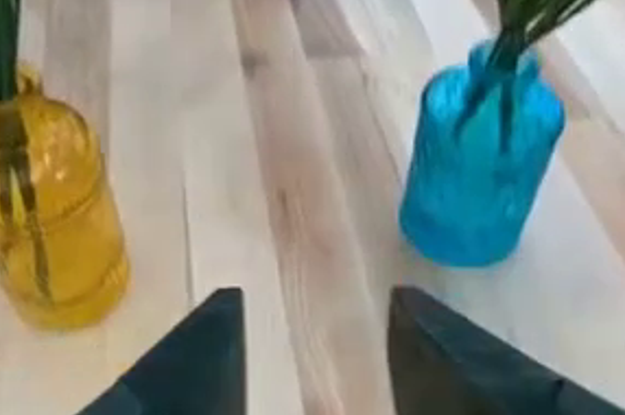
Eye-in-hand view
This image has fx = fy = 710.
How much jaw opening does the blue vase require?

6.1 centimetres

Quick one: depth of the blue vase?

31.2 centimetres

